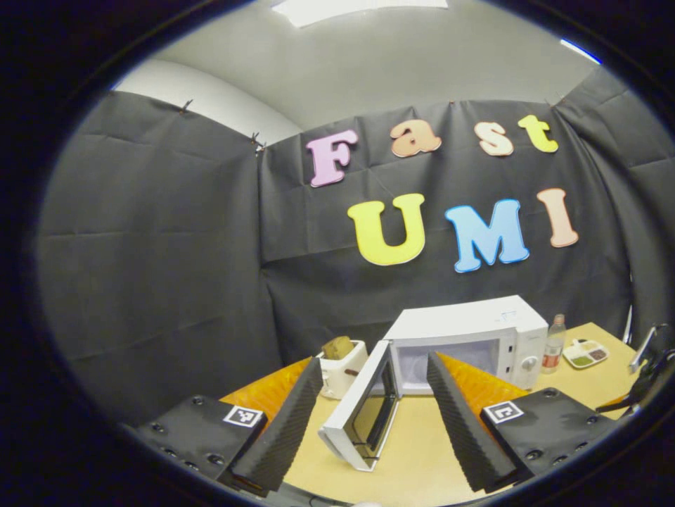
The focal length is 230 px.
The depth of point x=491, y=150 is 0.794 m.
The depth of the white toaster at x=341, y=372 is 0.603 m.
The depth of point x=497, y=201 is 0.784 m.
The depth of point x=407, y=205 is 0.937 m.
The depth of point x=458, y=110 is 0.860 m.
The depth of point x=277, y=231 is 1.105 m.
